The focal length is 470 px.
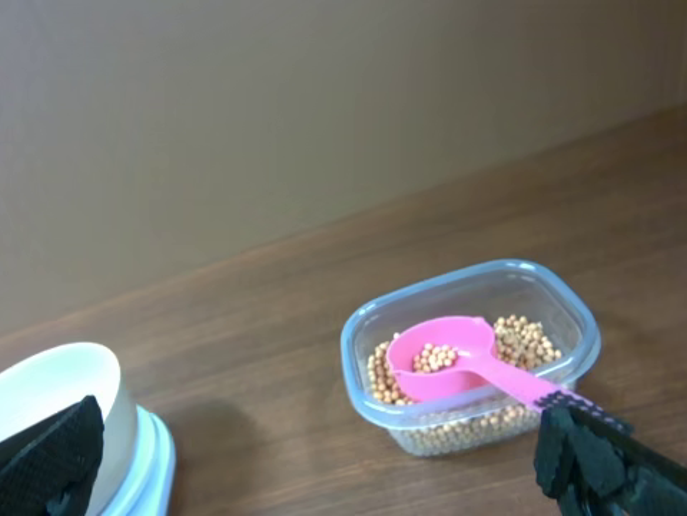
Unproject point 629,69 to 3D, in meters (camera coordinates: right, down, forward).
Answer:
(0.364, -0.240, 0.600)

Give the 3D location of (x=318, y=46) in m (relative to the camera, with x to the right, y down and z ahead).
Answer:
(-0.029, -0.244, 0.533)

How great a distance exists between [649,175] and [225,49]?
19.41 inches

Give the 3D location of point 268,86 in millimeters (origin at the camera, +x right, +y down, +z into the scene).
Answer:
(-90, -203, 547)

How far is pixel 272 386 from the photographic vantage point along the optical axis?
42.3 centimetres

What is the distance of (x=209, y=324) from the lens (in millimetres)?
533

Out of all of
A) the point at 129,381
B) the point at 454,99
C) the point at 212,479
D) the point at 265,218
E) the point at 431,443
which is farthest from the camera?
the point at 265,218

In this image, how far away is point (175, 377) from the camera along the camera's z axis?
47.3 cm

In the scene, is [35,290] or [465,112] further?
[35,290]

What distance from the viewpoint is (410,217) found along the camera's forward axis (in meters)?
0.597

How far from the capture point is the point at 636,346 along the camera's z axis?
0.348 metres

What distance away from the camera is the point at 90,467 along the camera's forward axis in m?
0.088

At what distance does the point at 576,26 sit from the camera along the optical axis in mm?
562

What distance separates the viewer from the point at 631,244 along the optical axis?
43.8 centimetres

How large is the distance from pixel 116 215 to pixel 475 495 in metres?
0.533

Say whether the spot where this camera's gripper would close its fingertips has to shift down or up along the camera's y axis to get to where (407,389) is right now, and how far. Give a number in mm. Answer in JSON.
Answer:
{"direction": "down", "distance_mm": 51}

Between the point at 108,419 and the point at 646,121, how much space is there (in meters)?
0.704

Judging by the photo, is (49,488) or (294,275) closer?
(49,488)

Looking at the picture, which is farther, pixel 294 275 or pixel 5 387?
pixel 294 275

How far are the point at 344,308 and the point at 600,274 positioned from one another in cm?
24.0

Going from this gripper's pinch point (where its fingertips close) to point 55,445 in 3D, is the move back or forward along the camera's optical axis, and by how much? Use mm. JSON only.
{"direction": "back", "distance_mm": 19}

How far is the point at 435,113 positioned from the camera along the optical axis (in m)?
0.593

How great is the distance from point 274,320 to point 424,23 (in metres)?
0.379

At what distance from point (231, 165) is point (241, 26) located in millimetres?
163

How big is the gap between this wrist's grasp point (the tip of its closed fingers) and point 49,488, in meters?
0.050

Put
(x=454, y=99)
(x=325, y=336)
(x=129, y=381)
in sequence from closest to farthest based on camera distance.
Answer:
(x=325, y=336) → (x=129, y=381) → (x=454, y=99)

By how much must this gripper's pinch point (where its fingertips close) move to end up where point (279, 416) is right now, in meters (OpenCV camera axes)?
(-0.051, 0.099, 0.297)
